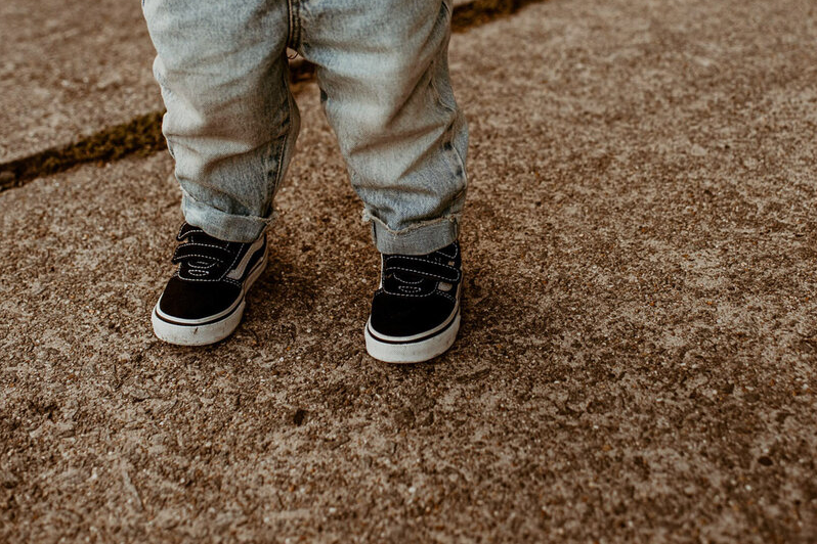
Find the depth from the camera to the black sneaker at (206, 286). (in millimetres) 901 mm.
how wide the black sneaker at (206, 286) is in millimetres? About 63 mm across.
